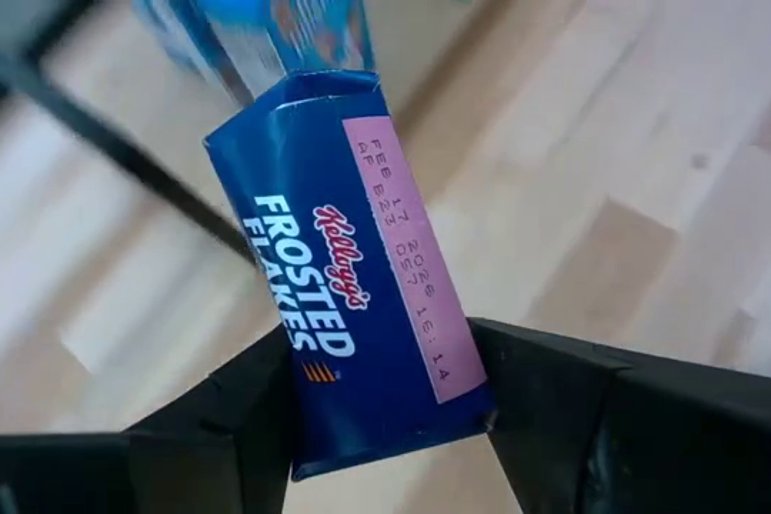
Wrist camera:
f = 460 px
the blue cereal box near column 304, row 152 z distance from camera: 9 cm
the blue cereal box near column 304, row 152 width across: 3 cm
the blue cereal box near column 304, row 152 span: 7 cm
